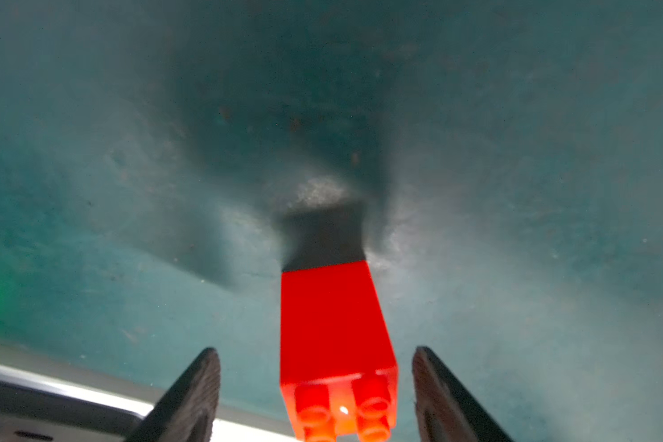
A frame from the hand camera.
1. Gripper needs to face the small red brick at pixel (336, 349). What's the shift across and up/down in cm? Positive means left and up.
-0.6, 1.4
2. Give the depth of the small red brick at pixel (336, 349) relative to the camera. Report lengths in cm.
8.6
